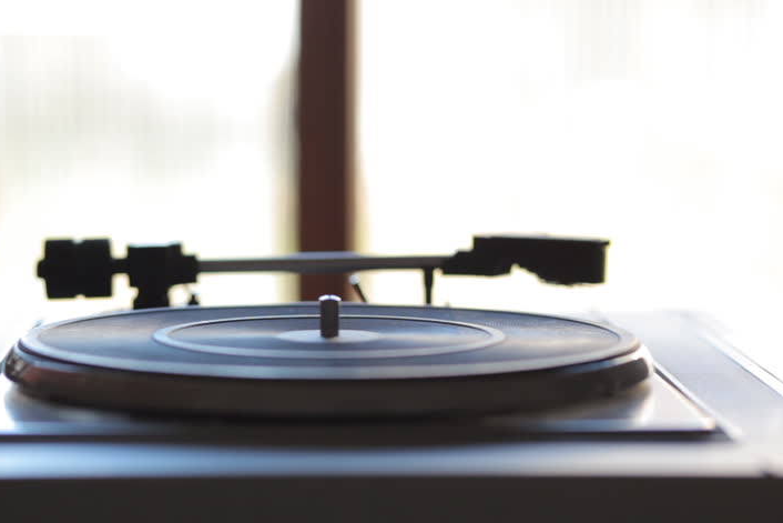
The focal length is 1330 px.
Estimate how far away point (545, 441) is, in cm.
54.7
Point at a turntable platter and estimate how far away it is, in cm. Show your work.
Location: (325, 365)
Opposite edges: (10, 361), (649, 365)
Span in pixels = √((649 − 10)² + (365 − 361)²) = 639 px
True span ≈ 29.5 cm
Depth = focal length × true span ÷ span in pixels = 1330 × 29.5 ÷ 639 = 61.4 cm
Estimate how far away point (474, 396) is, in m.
0.561
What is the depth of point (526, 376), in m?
0.576
